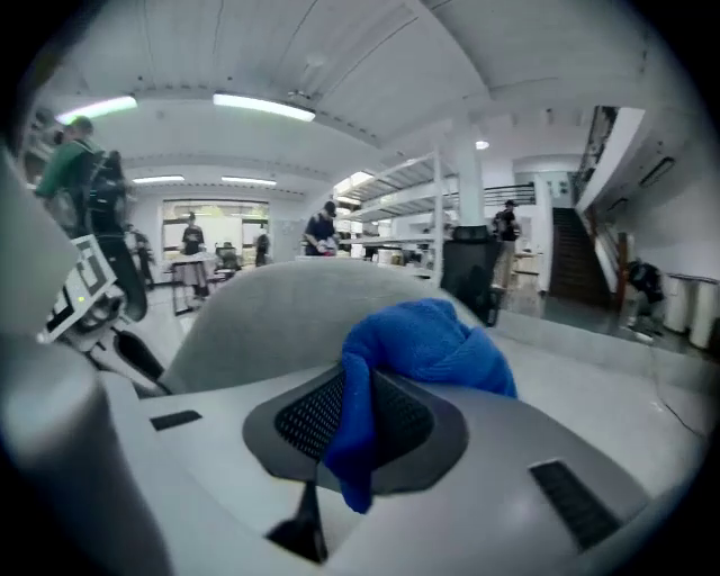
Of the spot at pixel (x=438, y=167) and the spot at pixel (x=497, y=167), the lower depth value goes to the spot at pixel (x=438, y=167).
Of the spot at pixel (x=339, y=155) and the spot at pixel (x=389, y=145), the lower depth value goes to the spot at pixel (x=389, y=145).
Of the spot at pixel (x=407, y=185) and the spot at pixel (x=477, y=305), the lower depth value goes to the spot at pixel (x=477, y=305).
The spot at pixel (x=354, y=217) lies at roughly 2.7 metres from the camera.
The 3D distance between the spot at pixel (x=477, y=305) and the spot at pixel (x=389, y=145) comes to 2.8 metres.
